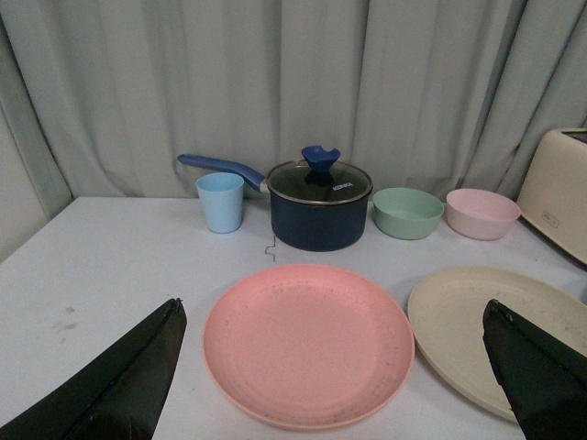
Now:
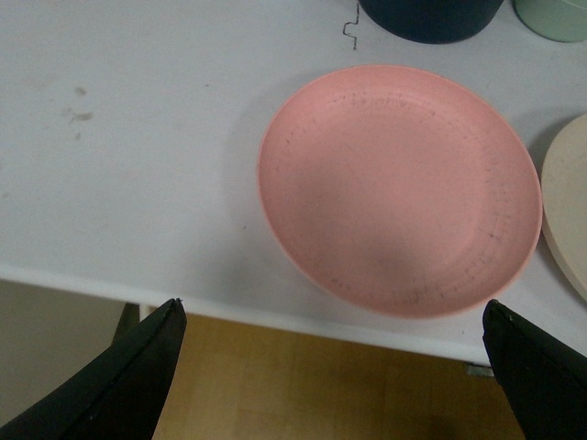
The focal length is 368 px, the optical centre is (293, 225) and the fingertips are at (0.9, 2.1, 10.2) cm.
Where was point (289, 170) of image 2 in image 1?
[228, 341]
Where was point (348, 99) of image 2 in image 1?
[270, 289]
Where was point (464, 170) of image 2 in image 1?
[360, 324]
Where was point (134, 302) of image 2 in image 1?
out of view
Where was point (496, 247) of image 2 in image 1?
[392, 371]
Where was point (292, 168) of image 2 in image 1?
[230, 339]
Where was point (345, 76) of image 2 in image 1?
[265, 274]
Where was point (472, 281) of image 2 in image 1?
[378, 398]
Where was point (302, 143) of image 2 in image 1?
[238, 322]
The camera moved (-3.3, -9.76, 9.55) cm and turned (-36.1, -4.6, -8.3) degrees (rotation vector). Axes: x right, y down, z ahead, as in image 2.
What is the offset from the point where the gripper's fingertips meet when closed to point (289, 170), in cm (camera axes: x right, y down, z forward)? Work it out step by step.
Same point in image 1: (228, 341)
Lens distortion: small
Without the rotation = (228, 341) rotated by (36.1, 4.6, 8.3) degrees = (260, 93)
Parallax in y = 93 - 170 = -77 px
Pixels from centre = 93 - 225 = -132 px
Depth = (focal length * move down - pixels from centre * move ahead) / parallax = (368 * (-9.76) - (-132) * 9.55) / (-77) = (-3591.68 - (-1260.6)) / (-77) = -2331.08 / (-77) = 30.3 cm
Right of the camera = (x - centre x) * depth / focal length = (289 - 293) * 30.3 / 368 = -0.3 cm
Down from the camera = (y - centre y) * depth / focal length = (170 - 225) * 30.3 / 368 = -4.5 cm
Offset = (right, down, depth) - fingertips = (-0.3, -4.5, 30.3) - (0.9, 2.1, 10.2) = (-1.2, -6.6, 20.1) cm
Is that point where the fingertips would close? no
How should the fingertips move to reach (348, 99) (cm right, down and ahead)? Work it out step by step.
Same point in image 1: (270, 289)
Lens distortion: small
Without the rotation = (270, 289) rotated by (36.1, 4.6, 8.3) degrees = (308, 42)
Parallax in y = 42 - 99 = -57 px
Pixels from centre = 42 - 225 = -183 px
Depth = (focal length * move down - pixels from centre * move ahead) / parallax = (368 * (-9.76) - (-183) * 9.55) / (-57) = (-3591.68 - (-1747.65)) / (-57) = -1844.03 / (-57) = 32.4 cm
Right of the camera = (x - centre x) * depth / focal length = (348 - 293) * 32.4 / 368 = 4.8 cm
Down from the camera = (y - centre y) * depth / focal length = (99 - 225) * 32.4 / 368 = -11.1 cm
Offset = (right, down, depth) - fingertips = (4.8, -11.1, 32.4) - (0.9, 2.1, 10.2) = (3.9, -13.2, 22.2) cm
Is that point where the fingertips would close? no
